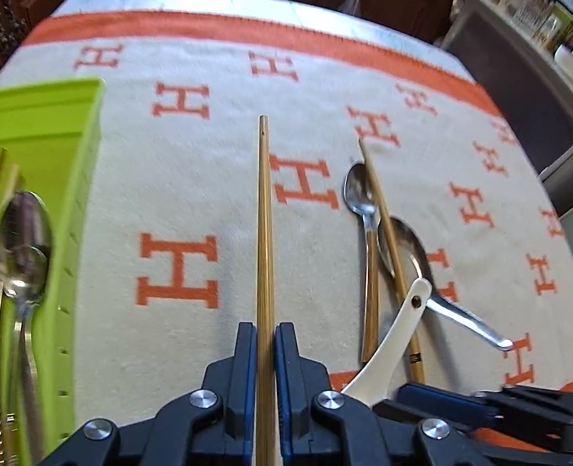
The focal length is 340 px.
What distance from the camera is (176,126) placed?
0.778ft

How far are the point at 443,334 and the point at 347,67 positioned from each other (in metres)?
0.30

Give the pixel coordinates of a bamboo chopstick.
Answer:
(265,217)

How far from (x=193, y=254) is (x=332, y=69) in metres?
0.27

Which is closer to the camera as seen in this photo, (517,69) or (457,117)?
(457,117)

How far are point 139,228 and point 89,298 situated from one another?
5.2 centimetres

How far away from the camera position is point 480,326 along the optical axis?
0.18 m

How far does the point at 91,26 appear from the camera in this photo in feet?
0.94

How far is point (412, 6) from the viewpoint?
0.82 meters

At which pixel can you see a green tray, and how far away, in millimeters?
[40,87], 170 millimeters

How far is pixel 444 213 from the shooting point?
0.895 ft

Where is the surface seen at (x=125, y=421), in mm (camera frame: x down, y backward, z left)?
(94, -135, 79)

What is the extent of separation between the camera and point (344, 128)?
0.29 metres

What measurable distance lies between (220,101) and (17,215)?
18.2 cm

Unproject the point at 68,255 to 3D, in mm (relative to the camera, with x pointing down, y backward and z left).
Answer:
(10, -139, 105)

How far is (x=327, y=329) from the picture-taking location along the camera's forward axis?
0.19 metres

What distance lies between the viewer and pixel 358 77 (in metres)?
0.34

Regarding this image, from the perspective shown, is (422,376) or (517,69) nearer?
(422,376)

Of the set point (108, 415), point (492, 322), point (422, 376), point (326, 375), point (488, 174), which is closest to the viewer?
point (326, 375)
